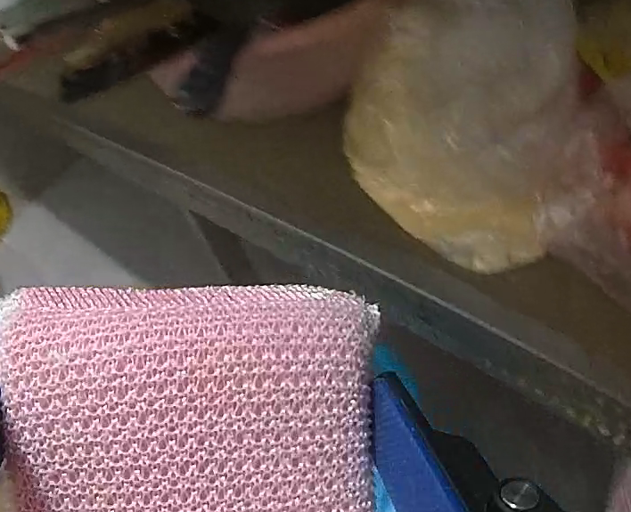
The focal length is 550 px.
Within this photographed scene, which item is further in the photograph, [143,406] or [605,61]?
[605,61]

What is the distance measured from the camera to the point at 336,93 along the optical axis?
0.41 meters

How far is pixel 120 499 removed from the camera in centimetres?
9.5

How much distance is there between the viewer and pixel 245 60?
1.134 feet

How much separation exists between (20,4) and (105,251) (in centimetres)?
47.5

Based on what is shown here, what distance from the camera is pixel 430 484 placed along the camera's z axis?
85 mm

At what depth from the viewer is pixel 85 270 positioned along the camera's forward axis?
0.91m

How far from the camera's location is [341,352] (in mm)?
114

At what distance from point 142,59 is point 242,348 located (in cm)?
28.8

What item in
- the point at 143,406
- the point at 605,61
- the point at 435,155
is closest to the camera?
the point at 143,406

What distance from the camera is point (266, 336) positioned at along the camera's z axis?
0.367 ft

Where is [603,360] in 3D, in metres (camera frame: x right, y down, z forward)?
(0.159, 0.055, 0.264)

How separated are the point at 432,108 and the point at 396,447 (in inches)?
9.46

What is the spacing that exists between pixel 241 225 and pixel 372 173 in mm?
124

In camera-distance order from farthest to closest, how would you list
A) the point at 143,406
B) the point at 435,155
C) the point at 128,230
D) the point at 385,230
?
1. the point at 128,230
2. the point at 385,230
3. the point at 435,155
4. the point at 143,406

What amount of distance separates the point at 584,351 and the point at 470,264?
8.6 centimetres

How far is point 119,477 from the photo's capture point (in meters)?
0.10

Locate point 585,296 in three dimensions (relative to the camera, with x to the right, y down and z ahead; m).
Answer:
(0.157, 0.023, 0.288)

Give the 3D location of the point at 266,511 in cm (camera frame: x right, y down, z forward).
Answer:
(-0.8, 5.1, 10.1)

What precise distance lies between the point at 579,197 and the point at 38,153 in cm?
108.7

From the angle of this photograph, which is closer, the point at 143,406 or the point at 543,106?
the point at 143,406

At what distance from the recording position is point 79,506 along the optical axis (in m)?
0.09

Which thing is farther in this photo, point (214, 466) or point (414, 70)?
point (414, 70)
